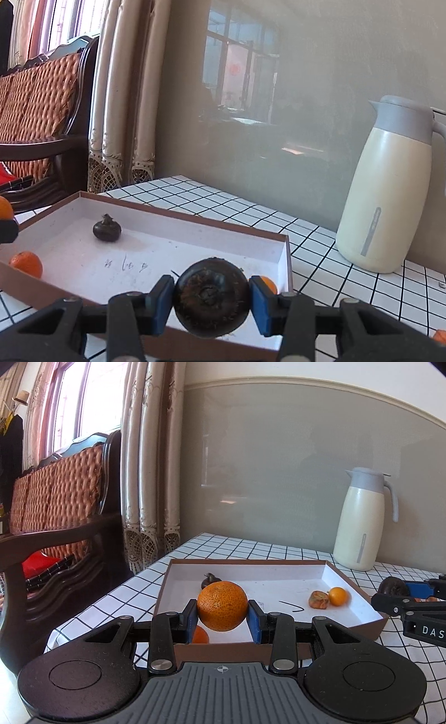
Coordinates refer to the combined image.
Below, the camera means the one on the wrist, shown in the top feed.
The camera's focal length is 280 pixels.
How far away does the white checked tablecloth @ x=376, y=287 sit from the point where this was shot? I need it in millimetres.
Maybe 363 mm.

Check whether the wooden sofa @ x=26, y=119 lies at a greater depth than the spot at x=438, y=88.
yes

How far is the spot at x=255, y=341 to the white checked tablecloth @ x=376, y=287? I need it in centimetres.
I get 22.8 cm.

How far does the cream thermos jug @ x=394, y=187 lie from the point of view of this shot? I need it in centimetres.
36.8 cm or so.

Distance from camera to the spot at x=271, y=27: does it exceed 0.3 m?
yes

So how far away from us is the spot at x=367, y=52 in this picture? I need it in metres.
Estimated at 0.475 m.

